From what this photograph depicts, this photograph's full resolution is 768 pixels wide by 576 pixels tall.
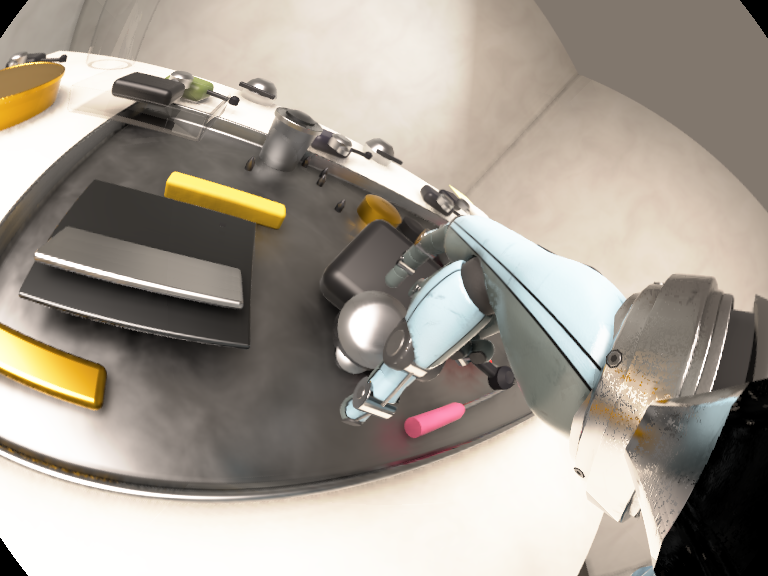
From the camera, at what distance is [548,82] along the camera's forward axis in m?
1.902

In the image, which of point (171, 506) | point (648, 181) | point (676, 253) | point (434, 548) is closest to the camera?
point (171, 506)

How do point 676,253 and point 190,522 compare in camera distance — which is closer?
point 190,522

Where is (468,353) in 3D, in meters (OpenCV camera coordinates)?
(0.049, 0.038, 0.153)

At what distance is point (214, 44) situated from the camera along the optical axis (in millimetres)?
1119

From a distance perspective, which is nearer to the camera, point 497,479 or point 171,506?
point 171,506

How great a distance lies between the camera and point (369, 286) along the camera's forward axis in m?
0.283

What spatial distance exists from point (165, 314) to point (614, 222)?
248.9cm

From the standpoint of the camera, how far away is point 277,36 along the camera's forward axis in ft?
4.099

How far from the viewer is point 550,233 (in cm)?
205.0

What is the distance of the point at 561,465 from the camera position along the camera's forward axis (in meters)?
0.386

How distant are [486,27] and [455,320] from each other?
267.8 cm

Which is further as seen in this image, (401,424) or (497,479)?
(497,479)

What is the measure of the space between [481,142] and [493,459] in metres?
2.825

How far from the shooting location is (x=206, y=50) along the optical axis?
1128 mm

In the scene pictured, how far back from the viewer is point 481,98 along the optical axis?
2.008 m

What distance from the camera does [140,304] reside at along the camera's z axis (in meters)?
0.139

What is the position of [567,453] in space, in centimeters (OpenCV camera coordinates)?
(39.6, 35.7, 42.8)

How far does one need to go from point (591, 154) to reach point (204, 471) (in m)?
2.870

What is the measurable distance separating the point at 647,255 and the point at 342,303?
88.59 inches

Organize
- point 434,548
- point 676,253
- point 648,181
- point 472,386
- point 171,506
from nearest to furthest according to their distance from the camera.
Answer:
point 171,506
point 434,548
point 472,386
point 676,253
point 648,181

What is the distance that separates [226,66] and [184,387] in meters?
2.235

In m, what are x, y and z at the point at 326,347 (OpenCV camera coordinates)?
(-0.058, 0.060, 0.269)
